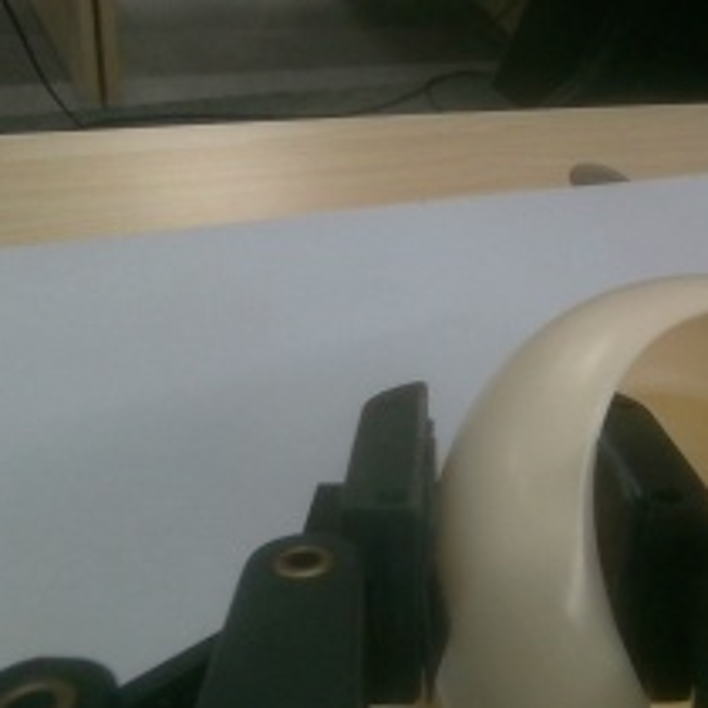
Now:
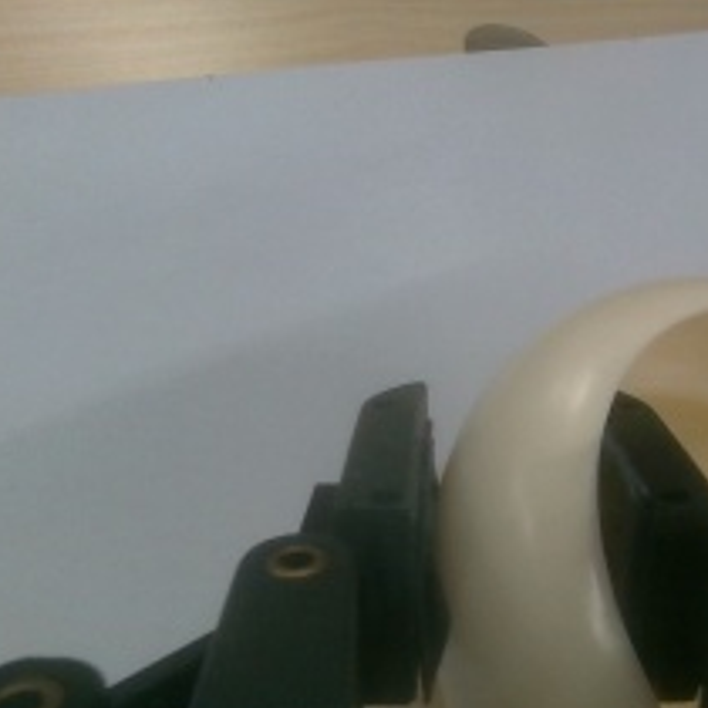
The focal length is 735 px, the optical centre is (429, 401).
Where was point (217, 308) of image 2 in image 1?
[451, 350]
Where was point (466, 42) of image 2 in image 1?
[570, 177]
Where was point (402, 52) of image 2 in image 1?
[527, 184]
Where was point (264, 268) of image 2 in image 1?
[475, 326]
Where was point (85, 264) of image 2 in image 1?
[371, 320]
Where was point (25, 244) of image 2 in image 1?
[334, 307]
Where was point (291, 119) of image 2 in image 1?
[475, 232]
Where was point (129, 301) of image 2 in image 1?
[400, 344]
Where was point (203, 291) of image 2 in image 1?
[441, 339]
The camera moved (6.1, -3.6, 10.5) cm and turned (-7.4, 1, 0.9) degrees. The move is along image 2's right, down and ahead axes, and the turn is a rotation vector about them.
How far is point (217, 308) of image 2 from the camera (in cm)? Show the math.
Same point in image 1: (451, 350)
Lens distortion: small
Corrected for the turn = (451, 350) rotated by (7.4, -1, -0.9) degrees = (437, 253)
Shift in x = 437 - 217 = 220 px
Pixels from centre = 437 - 429 = 8 px
Depth = (focal length · move right - pixels from centre · move ahead) / shift = (735 · 6.1 - 8 · 10.5) / 220 = (4483.5 - 84) / 220 = 4399.5 / 220 = 20.0 cm
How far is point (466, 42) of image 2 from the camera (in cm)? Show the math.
Same point in image 1: (570, 177)
Lens distortion: small
Corrected for the turn = (570, 177) rotated by (7.4, -1, -0.9) degrees = (559, 67)
Shift in x = 559 - 466 = 93 px
Pixels from centre = 559 - 429 = 130 px
Depth = (focal length · move right - pixels from centre · move ahead) / shift = (735 · 6.1 - 130 · 10.5) / 93 = (4483.5 - 1365) / 93 = 3118.5 / 93 = 33.5 cm
